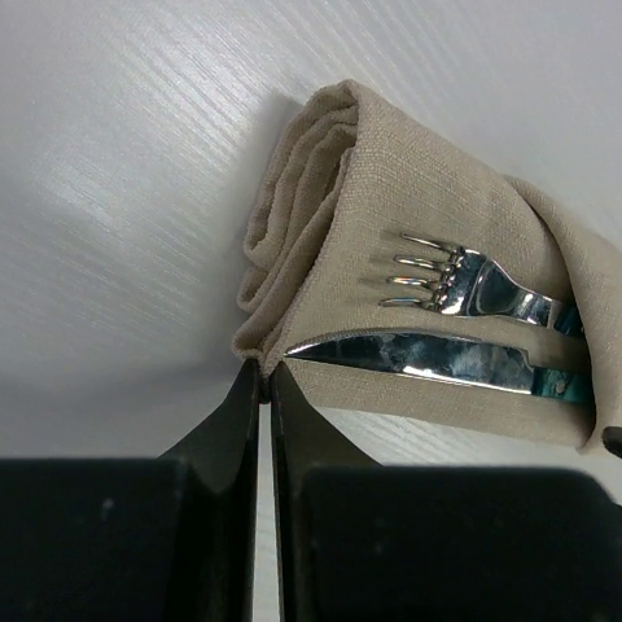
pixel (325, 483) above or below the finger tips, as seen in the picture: below
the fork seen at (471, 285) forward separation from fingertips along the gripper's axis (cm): 2.9
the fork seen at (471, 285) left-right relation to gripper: right
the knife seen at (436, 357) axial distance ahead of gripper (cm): 1.3
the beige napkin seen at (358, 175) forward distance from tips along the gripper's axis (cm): 1.8
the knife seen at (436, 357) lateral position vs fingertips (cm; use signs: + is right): +5.6
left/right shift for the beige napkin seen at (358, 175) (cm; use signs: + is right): +2.3
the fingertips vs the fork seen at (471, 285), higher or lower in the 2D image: lower
